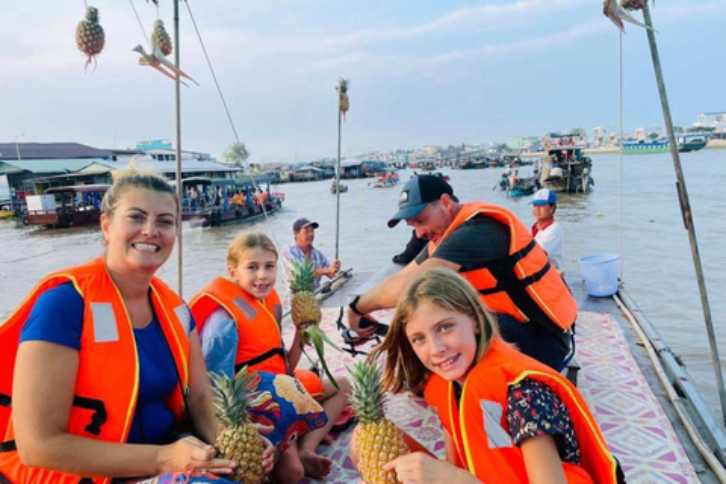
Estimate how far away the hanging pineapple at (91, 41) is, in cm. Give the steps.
Opposite edges: (89, 5), (86, 69)
Real size: about 36.6 cm
Size in the image = sqrt((89 - 86)^2 + (69 - 5)^2) = 64 px
Focal length: about 500 px
Distance from the camera = focal length * real size / size in the image = 500 * 36.6 / 64 = 285.9 cm
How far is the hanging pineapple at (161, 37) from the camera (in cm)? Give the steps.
Opposite edges: (154, 21), (170, 54)
Real size: about 24.7 cm
Size in the image = sqrt((170 - 154)^2 + (54 - 21)^2) = 37 px
Distance from the camera = focal length * real size / size in the image = 500 * 24.7 / 37 = 333.8 cm
